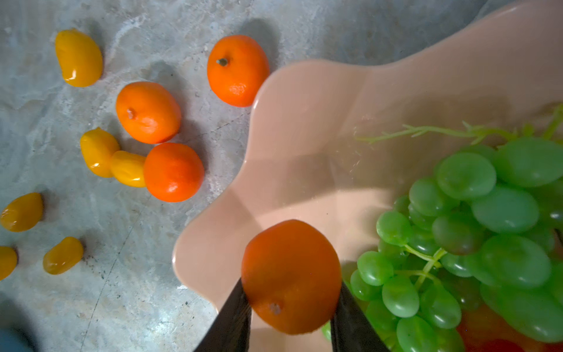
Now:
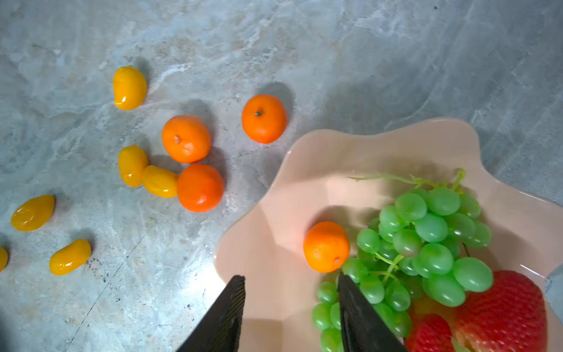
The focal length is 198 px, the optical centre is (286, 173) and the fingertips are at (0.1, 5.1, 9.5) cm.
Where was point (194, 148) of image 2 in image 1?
[155, 123]
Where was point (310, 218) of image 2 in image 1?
[311, 200]
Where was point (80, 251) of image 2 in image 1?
[71, 249]
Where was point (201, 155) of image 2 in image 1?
[168, 131]
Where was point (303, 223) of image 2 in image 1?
[301, 208]
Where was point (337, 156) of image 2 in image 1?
[337, 107]
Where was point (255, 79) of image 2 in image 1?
[225, 20]
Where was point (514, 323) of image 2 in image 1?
out of view
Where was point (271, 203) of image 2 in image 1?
[248, 186]
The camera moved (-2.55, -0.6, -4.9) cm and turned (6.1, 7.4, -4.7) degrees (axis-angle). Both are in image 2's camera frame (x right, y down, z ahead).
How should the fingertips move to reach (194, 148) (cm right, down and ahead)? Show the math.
Same point in image 1: (155, 123)
Lens distortion: small
With the camera's turn undone = (155, 123) rotated by (-6.1, -7.4, 4.7) degrees = (123, 129)
Disparity in x = 123 - 194 = -71 px
Pixels from centre = 123 - 286 = -163 px
Depth = (focal length * move right - pixels from centre * move ahead) / disparity = (198 * (-2.55) - (-163) * (-4.9)) / (-71) = (-504.9 - 798.7) / (-71) = -1303.6 / (-71) = 18.4 cm
Right of the camera = (x - centre x) * depth / focal length = (194 - 286) * 18.4 / 198 = -8.5 cm
Down from the camera = (y - centre y) * depth / focal length = (148 - 173) * 18.4 / 198 = -2.3 cm
From the fingertips = (right, down, depth) - fingertips = (-8.5, -2.3, 18.4) - (0.1, 5.1, 9.5) = (-8.6, -7.4, 8.9) cm
Between the fingers? no
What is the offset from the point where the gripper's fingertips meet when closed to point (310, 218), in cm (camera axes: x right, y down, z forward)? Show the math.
Same point in image 1: (311, 200)
Lens distortion: small
With the camera's turn undone = (311, 200) rotated by (-6.1, -7.4, 4.7) degrees = (282, 223)
Disparity in x = 282 - 310 = -28 px
Pixels from centre = 282 - 286 = -4 px
Depth = (focal length * move right - pixels from centre * move ahead) / disparity = (198 * (-2.55) - (-4) * (-4.9)) / (-28) = (-504.9 - 19.6) / (-28) = -524.5 / (-28) = 18.7 cm
Right of the camera ≈ 2.3 cm
Down from the camera ≈ 3.9 cm
From the fingertips = (right, down, depth) - fingertips = (2.3, 3.9, 18.7) - (0.1, 5.1, 9.5) = (2.2, -1.2, 9.2) cm
Between the fingers? no
